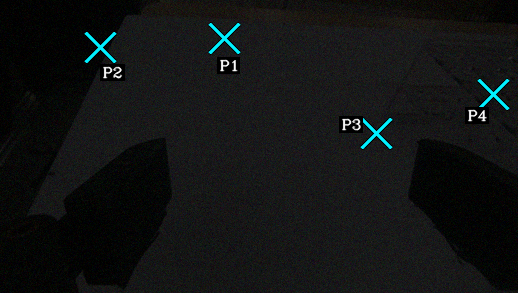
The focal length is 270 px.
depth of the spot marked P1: 12.6in
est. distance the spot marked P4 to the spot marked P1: 10.1in
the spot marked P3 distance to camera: 9.3in
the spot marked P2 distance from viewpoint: 45.5in
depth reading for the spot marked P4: 6.5in
